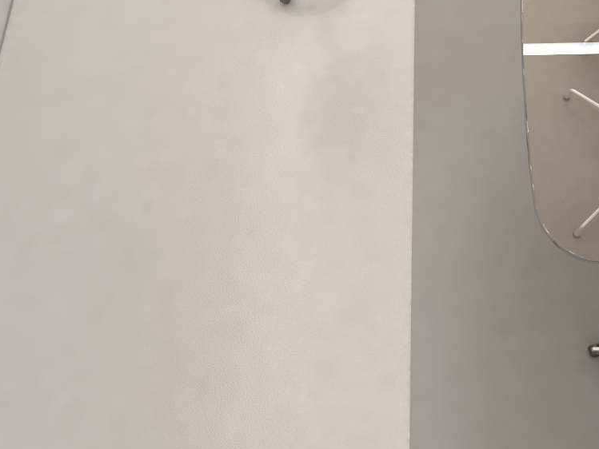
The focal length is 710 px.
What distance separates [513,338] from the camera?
2.78 metres

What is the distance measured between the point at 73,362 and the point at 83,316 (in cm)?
20

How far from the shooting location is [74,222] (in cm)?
327

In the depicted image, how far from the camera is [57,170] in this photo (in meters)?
3.38

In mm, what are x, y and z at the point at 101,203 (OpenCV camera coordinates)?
(-900, -97, 3279)

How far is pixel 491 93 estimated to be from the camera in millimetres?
3174

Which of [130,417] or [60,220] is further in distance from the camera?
[60,220]

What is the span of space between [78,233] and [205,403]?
988 millimetres

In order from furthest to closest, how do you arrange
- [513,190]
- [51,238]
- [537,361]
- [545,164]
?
[51,238] → [513,190] → [537,361] → [545,164]

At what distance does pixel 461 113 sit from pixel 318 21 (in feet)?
2.82

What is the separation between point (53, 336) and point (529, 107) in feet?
7.06

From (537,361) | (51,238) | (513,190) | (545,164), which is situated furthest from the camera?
(51,238)

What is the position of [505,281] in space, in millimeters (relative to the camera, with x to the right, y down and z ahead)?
(843, 234, 2865)

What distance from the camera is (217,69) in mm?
3443

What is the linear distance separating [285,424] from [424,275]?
825 mm

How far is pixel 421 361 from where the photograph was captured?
281 cm

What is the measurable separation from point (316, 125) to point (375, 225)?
0.56 m

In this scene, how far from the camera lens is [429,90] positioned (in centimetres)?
323

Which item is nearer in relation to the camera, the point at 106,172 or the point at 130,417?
the point at 130,417

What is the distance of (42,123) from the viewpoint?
348 cm

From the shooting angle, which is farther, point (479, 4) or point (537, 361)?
point (479, 4)

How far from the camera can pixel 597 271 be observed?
2.82m

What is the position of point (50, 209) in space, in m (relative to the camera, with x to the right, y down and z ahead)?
(-1.14, -0.07, 3.31)
